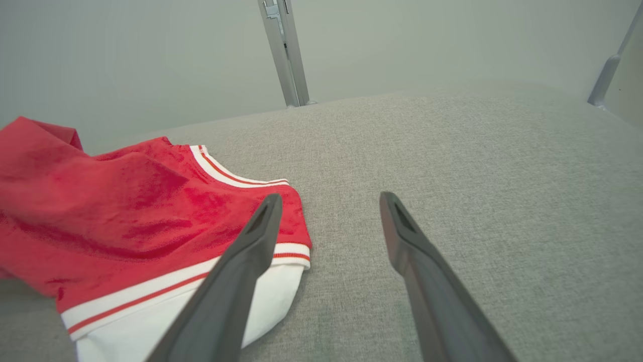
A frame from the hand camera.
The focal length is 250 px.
Operator: If I'm looking through this camera, how far away is the spot at pixel (445, 246) in mm? Format: JSON
Robot: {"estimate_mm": 174}
Operator: What's the depth to the spot at pixel (548, 173) in mm? Format: JSON
Robot: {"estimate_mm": 213}
Operator: Find the depth of the spot at pixel (202, 239). Use mm. Format: JSON
Robot: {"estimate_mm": 180}
Operator: Compute the depth of the spot at pixel (373, 36) in camera coordinates. Use mm. Format: JSON
Robot: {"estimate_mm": 643}
Operator: From the camera's point of view, is the spot at pixel (504, 136) or the spot at pixel (331, 291) farther away? Format: JSON
Robot: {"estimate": "spot at pixel (504, 136)"}
